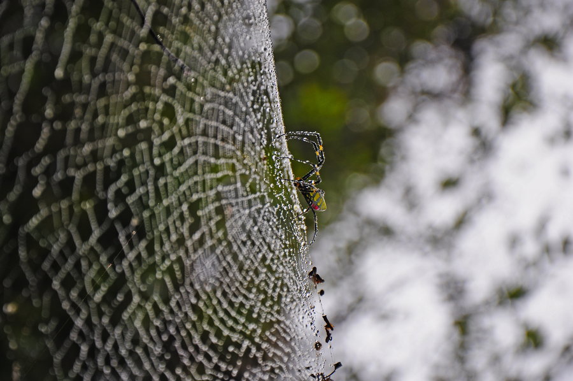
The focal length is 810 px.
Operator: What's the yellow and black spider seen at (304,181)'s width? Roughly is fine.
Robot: About 1 centimetre.
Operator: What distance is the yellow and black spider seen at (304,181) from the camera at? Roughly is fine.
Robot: About 21 centimetres.
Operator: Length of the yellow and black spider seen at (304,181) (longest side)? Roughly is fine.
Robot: About 3 centimetres.
